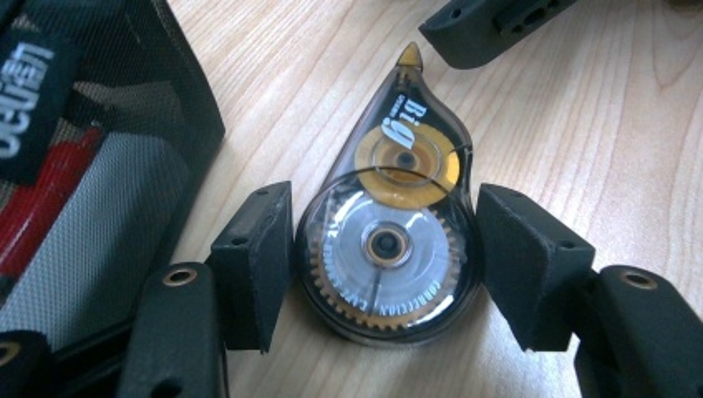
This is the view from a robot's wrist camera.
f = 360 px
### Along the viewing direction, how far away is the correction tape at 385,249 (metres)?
0.08 metres

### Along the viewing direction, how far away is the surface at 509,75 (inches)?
5 inches

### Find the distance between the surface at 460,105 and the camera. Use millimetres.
133 millimetres

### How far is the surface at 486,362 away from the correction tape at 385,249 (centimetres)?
4 centimetres

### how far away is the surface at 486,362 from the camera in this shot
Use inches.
4 inches

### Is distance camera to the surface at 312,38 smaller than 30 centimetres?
yes

